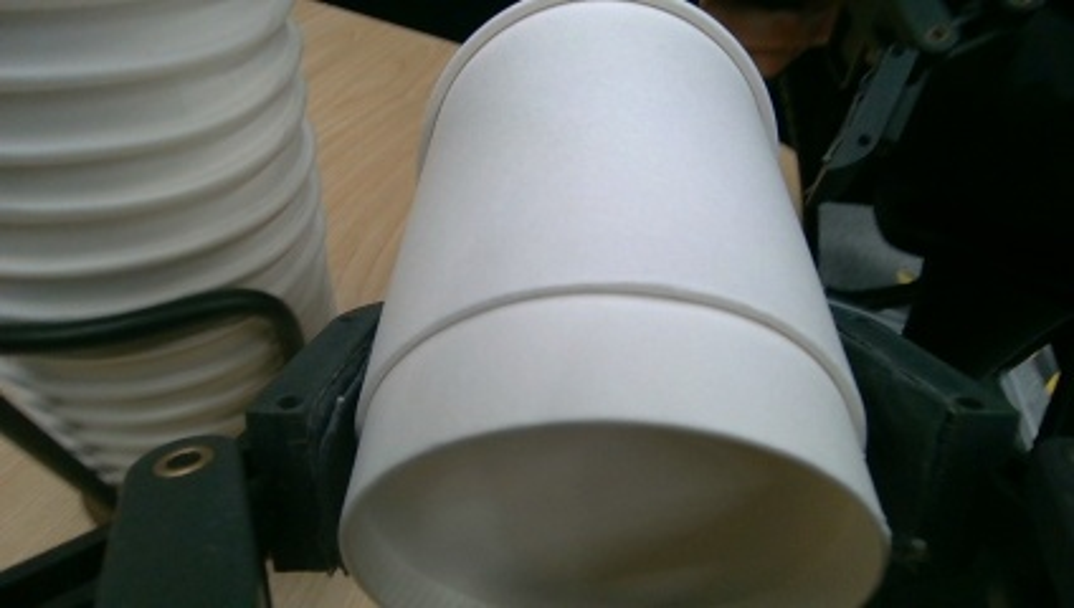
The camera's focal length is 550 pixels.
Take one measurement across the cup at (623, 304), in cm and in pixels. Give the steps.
True span ≈ 5.8 cm
Edge pixels: (386, 304), (827, 304)
Apparent span = 827 − 386 = 441 px
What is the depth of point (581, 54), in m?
0.09
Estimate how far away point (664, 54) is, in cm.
8.8
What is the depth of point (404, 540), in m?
0.08
